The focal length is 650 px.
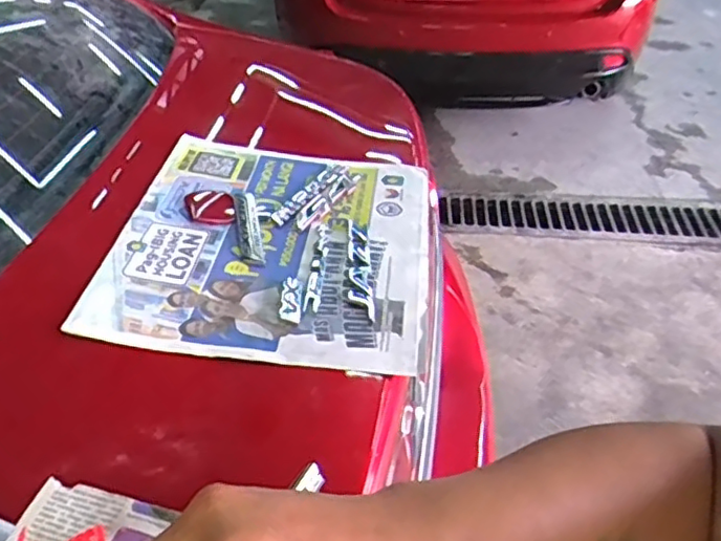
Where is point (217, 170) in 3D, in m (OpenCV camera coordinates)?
(-0.158, -0.111, 0.723)

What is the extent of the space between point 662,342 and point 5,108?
6.379 feet

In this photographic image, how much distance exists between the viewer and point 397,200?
69.3 cm

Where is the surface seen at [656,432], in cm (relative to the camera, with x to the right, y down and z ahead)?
(16.3, 8.9, 36.0)

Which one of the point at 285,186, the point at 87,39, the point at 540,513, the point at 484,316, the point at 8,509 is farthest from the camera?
the point at 484,316

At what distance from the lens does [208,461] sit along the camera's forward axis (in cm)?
43.6

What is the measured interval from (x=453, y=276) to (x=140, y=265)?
806 millimetres

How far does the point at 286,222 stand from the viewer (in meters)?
0.654

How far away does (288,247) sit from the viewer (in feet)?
2.034

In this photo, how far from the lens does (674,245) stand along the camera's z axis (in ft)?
7.722

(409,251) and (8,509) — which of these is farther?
(409,251)

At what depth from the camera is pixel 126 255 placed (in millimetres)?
583

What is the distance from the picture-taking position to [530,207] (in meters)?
2.818

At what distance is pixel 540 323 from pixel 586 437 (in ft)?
6.048

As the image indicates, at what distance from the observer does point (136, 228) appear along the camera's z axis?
61.7 cm

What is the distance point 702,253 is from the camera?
2.367 m

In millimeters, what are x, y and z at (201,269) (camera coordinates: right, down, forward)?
(-142, 0, 584)

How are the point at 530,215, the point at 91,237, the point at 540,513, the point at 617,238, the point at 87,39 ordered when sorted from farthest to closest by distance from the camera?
the point at 530,215 → the point at 617,238 → the point at 87,39 → the point at 91,237 → the point at 540,513

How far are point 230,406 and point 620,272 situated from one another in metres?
2.125

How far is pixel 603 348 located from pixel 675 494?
5.991 feet

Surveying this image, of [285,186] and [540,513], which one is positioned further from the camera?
[285,186]

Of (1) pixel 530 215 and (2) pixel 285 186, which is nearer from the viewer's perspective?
(2) pixel 285 186

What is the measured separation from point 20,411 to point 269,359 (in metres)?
0.175
